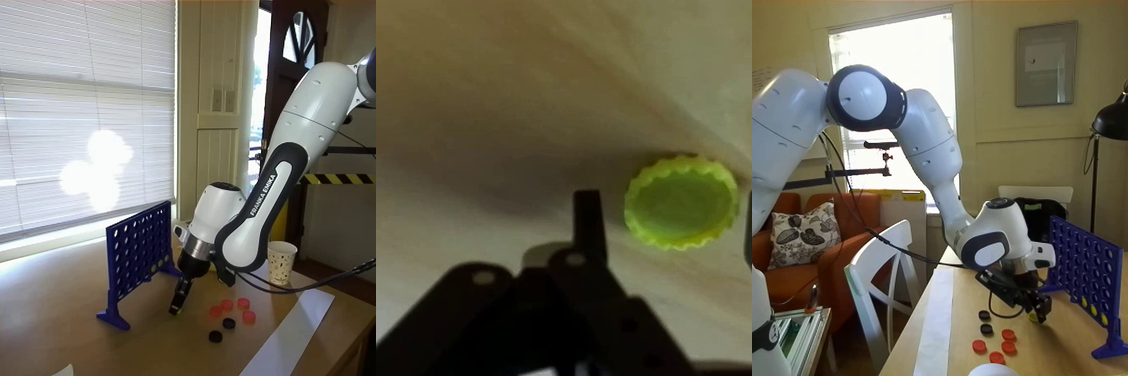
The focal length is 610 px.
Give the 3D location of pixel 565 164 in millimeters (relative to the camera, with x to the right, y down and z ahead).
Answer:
(0, -6, 165)

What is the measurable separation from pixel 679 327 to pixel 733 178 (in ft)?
0.230

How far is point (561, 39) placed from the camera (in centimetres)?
13.9

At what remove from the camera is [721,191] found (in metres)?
0.164

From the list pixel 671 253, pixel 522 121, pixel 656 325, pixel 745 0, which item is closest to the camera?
pixel 656 325

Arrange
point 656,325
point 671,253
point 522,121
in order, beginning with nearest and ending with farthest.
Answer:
point 656,325, point 522,121, point 671,253

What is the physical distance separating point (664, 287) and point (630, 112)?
7.1 cm

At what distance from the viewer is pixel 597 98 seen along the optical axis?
150 mm

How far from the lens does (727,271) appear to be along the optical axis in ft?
0.640

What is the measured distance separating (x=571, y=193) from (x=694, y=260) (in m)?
0.048

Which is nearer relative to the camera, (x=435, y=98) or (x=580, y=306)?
(x=580, y=306)

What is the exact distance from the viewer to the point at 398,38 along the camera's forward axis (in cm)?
13.9

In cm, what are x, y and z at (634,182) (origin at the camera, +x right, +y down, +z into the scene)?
(1.9, -0.1, 16.6)

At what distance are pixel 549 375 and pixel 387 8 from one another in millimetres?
155

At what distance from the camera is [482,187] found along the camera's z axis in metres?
0.170

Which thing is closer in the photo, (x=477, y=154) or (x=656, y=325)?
(x=656, y=325)

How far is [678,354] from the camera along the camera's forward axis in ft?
0.301

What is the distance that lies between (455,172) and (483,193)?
0.42 inches

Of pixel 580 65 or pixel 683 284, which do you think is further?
pixel 683 284

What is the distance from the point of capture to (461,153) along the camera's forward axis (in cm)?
16.2

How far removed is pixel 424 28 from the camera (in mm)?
137

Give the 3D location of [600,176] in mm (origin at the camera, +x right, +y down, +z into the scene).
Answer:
(10, -3, 168)
